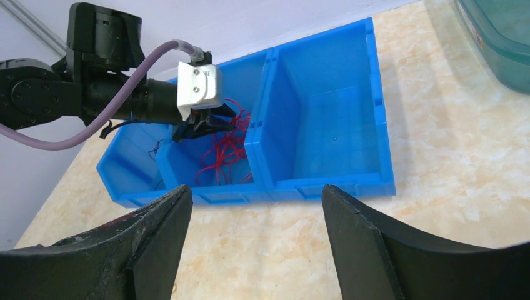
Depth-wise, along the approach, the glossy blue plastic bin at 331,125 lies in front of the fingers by 24 cm.
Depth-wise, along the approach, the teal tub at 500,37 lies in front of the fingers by 21 cm.
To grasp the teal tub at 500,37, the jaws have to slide right.
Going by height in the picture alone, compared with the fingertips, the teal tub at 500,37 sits higher.
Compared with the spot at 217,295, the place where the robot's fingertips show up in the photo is higher.
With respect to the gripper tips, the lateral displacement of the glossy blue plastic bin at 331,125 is 11 cm to the right.
